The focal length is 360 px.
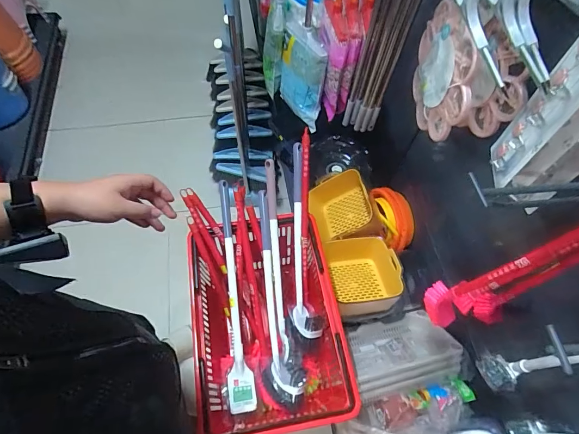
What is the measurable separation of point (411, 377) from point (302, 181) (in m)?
0.640

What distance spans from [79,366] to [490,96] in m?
0.879

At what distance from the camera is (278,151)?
1615mm

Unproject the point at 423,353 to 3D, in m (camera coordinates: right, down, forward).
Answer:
(0.394, 0.404, 1.047)

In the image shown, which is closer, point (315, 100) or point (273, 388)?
point (273, 388)

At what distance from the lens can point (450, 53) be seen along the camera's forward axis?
723 mm

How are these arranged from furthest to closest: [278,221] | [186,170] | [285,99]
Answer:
[186,170] → [285,99] → [278,221]

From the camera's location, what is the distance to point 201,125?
2032mm

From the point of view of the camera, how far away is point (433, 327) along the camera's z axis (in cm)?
112.8

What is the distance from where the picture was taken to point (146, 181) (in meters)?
0.514

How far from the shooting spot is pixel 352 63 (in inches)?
45.35

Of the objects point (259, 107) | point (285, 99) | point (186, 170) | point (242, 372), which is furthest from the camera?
point (186, 170)

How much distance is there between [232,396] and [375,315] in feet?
1.689

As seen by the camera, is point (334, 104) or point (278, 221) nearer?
point (278, 221)

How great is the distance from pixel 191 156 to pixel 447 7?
179.6 centimetres

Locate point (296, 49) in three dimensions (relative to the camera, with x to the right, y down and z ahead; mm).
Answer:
(26, -603, 1276)

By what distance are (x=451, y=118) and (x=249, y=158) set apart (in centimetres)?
103.0

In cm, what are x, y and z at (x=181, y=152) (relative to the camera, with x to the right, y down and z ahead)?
(-68.2, -40.7, 224.1)

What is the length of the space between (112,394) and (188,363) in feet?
3.687

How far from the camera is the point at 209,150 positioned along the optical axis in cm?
221.5

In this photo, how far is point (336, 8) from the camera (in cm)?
108.3

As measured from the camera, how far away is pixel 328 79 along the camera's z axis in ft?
3.987

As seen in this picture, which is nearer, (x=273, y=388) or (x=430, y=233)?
(x=273, y=388)
